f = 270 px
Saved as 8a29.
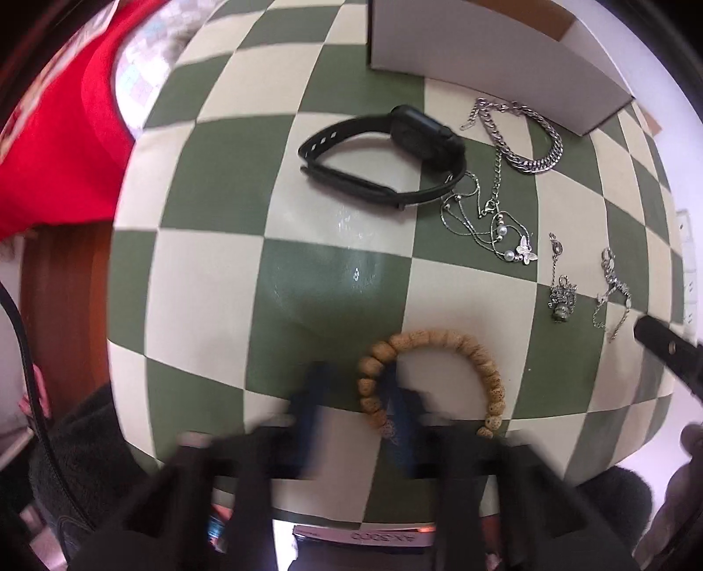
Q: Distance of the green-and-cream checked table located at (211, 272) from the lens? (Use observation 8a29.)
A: Close to 12.2 centimetres.
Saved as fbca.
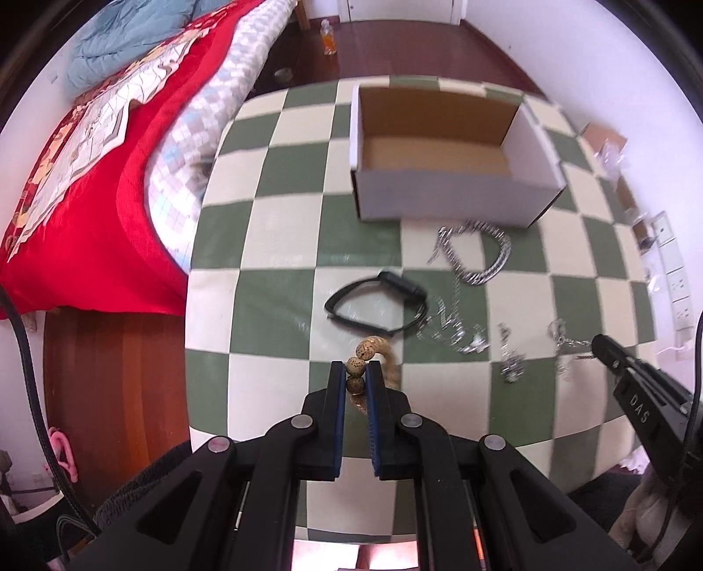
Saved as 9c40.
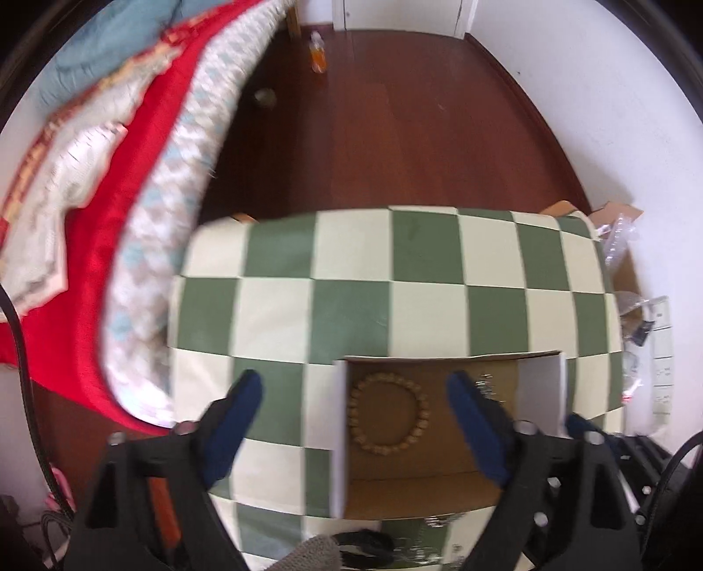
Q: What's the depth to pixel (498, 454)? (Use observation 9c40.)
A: Roughly 6.5 centimetres.
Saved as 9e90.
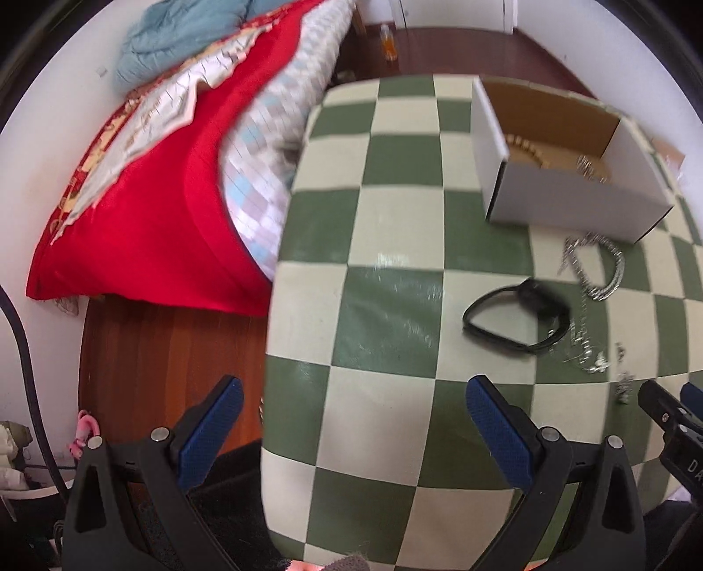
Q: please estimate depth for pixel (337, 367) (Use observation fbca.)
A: 11.7 centimetres from the camera.
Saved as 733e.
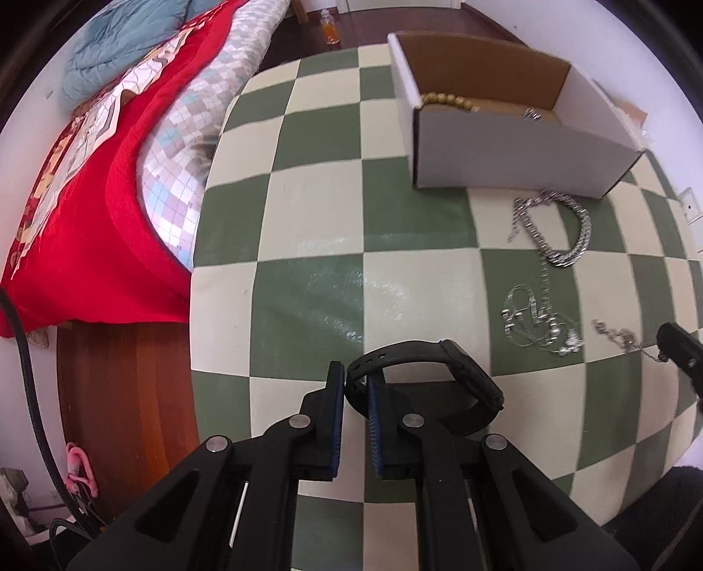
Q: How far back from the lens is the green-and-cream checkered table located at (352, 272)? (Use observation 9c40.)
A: That's 25.1 centimetres.
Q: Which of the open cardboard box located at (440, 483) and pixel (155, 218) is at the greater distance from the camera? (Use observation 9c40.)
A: pixel (155, 218)
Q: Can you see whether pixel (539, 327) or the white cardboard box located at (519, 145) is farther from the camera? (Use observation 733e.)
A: It's pixel (539, 327).
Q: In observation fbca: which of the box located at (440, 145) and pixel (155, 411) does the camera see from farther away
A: Looks like pixel (155, 411).
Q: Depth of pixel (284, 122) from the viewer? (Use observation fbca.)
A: Maybe 28.4 centimetres.
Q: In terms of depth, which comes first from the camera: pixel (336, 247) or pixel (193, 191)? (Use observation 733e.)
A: The closer one is pixel (336, 247).
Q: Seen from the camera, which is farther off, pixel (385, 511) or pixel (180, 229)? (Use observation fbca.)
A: Looks like pixel (180, 229).
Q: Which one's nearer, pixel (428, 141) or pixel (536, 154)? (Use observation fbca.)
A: Closer: pixel (536, 154)
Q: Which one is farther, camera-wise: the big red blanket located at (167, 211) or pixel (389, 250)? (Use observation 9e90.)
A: The more distant is the big red blanket located at (167, 211).
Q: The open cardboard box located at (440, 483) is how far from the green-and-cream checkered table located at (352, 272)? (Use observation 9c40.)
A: Roughly 21.3 centimetres in a straight line.
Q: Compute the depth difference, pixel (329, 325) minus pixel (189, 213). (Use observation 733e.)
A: That's about -7.6 centimetres.
